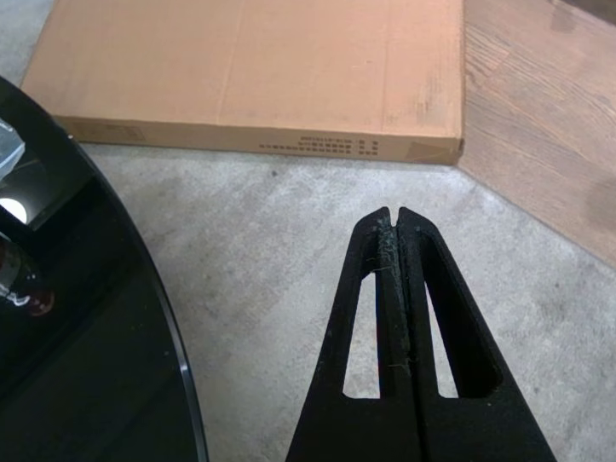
Range to the point at (483, 10), in mm?
1044
From this vantage point, how far off is the point at (321, 215), in mm?
863
I'd like the distance from the camera to the point at (224, 139). Report lengths in mm.
893
How far from the camera would you say the point at (449, 58) is, in mm?
896
